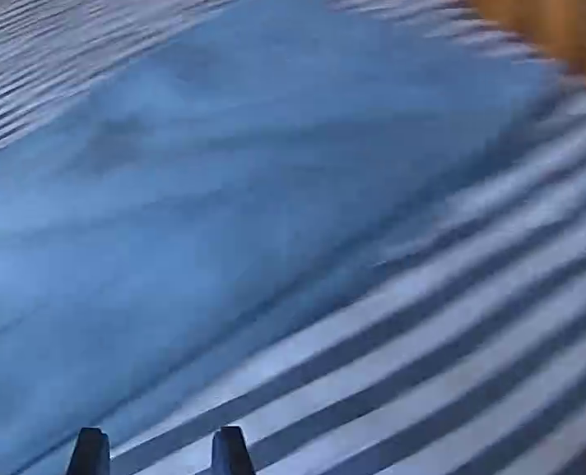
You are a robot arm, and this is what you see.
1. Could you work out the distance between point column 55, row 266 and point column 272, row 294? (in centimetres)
11.6 centimetres
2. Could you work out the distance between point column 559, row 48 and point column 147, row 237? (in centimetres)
27.2 centimetres
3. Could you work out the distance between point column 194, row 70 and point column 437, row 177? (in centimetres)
18.9 centimetres
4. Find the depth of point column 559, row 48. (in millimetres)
273 millimetres
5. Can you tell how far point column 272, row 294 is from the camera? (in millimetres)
219 millimetres
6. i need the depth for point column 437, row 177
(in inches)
9.6 inches
